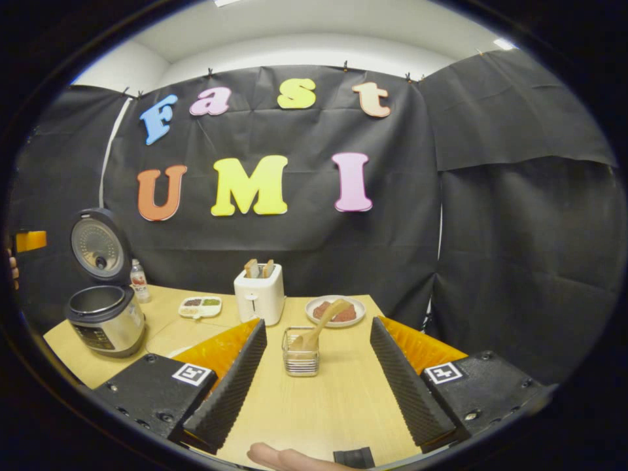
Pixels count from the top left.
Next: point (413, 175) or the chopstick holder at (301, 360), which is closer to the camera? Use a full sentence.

Of the chopstick holder at (301, 360) and point (413, 175), the one nearer the lens is the chopstick holder at (301, 360).

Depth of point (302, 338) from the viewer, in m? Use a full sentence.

In camera coordinates, point (302, 338) has a depth of 0.410 m.

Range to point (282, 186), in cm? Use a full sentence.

From where the picture was taken, point (282, 186) is about 89.4 cm away.

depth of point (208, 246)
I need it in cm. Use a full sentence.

Point (208, 246) has a depth from the camera of 86.7 cm.

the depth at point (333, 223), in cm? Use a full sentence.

The range from the camera to point (333, 223) is 89.8 cm.

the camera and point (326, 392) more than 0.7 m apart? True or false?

false

